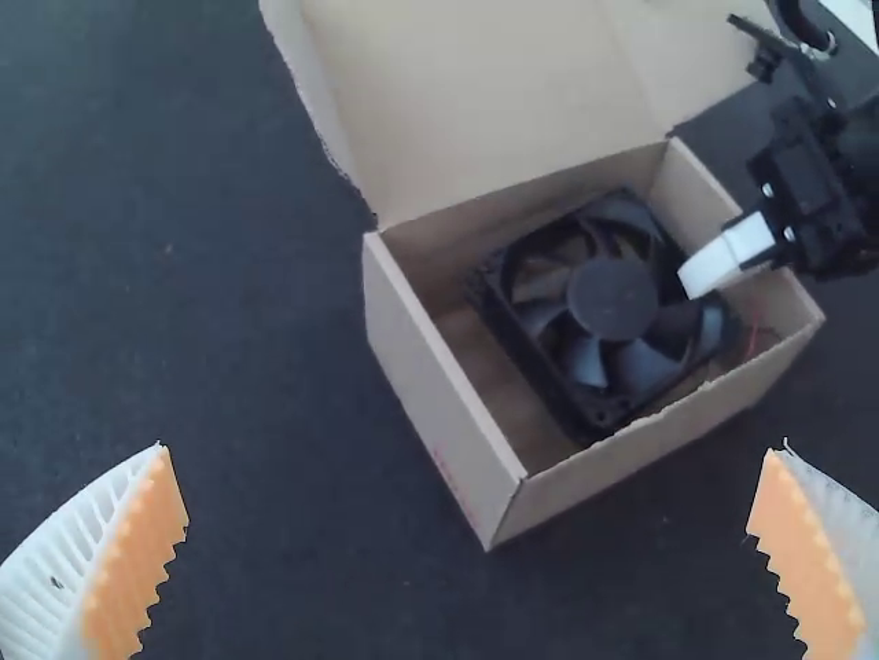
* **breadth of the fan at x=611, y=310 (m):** 0.096
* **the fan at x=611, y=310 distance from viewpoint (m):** 0.324
